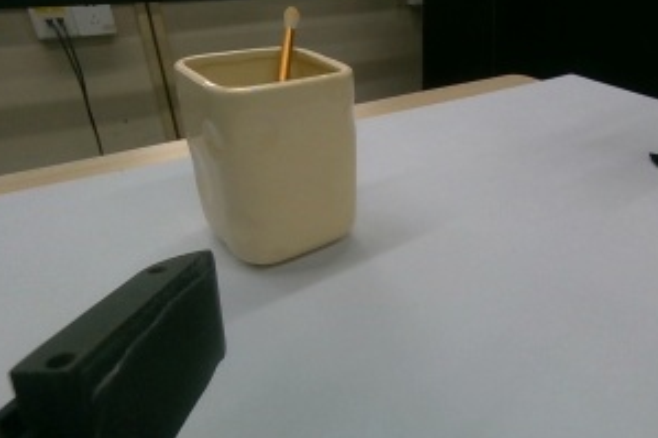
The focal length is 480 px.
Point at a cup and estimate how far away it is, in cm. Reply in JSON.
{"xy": [269, 128], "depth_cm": 24.2}
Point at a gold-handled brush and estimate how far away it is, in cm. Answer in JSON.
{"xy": [291, 16], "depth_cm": 30.2}
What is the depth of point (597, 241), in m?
0.330
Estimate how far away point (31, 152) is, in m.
1.230
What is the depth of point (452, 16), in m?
1.431
